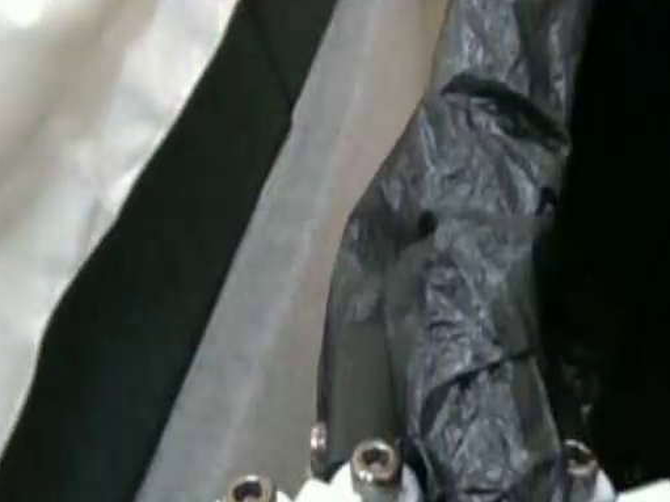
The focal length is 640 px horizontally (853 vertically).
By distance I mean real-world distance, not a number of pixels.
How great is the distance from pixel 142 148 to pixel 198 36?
0.152 feet

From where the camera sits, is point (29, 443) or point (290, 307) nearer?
point (29, 443)

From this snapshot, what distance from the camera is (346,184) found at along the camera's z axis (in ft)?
1.483

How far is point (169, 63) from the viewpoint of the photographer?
0.267 meters

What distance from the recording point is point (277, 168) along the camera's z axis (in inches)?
17.09

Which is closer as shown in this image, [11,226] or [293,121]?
[11,226]

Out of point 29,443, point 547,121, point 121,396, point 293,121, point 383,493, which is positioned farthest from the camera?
point 293,121

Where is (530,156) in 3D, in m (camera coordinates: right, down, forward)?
(0.034, -0.012, 0.110)

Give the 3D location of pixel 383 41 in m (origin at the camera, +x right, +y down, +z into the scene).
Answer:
(0.043, -0.135, 0.564)

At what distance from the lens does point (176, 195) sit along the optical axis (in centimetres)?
33.9

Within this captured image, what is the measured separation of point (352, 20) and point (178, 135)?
0.779 ft

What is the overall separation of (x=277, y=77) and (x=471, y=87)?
0.342 meters

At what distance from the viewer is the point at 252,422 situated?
1.097 ft

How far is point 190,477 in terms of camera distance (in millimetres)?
309

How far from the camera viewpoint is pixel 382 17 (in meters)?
0.565

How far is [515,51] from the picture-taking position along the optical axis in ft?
0.376

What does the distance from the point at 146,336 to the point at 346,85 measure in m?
0.238

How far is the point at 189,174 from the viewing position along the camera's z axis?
1.151ft

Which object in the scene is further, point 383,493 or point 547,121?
point 547,121

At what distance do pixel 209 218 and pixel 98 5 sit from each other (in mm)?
151

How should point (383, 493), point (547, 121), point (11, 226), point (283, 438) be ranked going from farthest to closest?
point (283, 438) > point (11, 226) > point (547, 121) > point (383, 493)

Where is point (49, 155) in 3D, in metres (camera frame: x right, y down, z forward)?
(-0.092, -0.023, 0.214)

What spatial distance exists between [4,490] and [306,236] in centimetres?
20.5
